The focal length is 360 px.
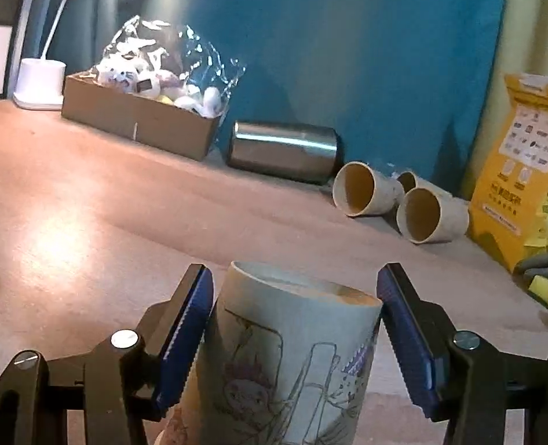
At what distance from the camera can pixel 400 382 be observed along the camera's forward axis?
203 millimetres

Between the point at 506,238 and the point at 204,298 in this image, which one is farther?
the point at 506,238

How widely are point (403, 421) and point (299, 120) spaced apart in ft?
1.640

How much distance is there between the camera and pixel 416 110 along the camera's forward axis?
552mm

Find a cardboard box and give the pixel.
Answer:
(138, 122)

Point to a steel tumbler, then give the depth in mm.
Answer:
(285, 148), 503 mm

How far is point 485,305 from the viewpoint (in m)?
0.315

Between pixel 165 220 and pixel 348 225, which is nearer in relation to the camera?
pixel 165 220

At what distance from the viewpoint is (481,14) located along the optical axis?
468 mm

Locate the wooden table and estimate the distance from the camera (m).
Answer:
(68,215), 0.269 m

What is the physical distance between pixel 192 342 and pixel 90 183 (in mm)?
297

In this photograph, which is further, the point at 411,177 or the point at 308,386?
the point at 411,177

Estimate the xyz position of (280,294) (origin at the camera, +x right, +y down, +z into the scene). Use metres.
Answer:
(0.002, 0.020, 0.097)

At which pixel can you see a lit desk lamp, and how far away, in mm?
[39, 81], 486 mm

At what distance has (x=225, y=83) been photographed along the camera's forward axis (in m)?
0.552

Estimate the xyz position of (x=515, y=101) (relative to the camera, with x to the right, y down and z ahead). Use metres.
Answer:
(0.366, -0.174, 0.428)

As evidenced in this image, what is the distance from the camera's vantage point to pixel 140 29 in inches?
19.63

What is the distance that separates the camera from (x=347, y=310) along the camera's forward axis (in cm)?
9.7

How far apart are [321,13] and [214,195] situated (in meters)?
0.349

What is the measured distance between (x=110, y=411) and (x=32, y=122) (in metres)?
0.519

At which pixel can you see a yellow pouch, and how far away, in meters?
(532, 174), 0.380 meters

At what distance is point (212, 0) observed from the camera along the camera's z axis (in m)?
0.500
